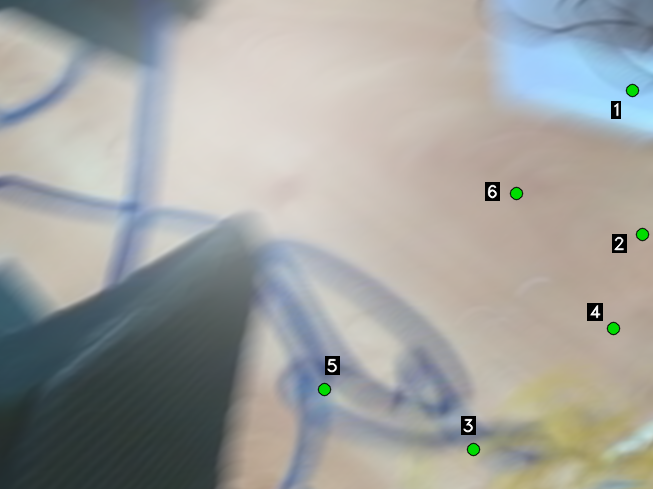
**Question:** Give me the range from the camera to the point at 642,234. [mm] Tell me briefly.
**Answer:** From the viewpoint of this photo, the point at 642,234 is 373 mm away.

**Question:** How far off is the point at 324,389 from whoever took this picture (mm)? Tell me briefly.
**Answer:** In camera coordinates, the point at 324,389 has a depth of 436 mm.

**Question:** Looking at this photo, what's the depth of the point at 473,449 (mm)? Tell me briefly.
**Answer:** The z-distance from the camera to the point at 473,449 is 383 mm.

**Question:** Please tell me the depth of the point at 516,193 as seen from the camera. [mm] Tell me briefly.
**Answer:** In camera coordinates, the point at 516,193 has a depth of 415 mm.

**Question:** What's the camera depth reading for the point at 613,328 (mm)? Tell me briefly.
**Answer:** The distance from the camera to the point at 613,328 is 366 mm.

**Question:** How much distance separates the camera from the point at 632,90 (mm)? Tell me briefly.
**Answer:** Measured from the camera, the point at 632,90 is 350 mm away.

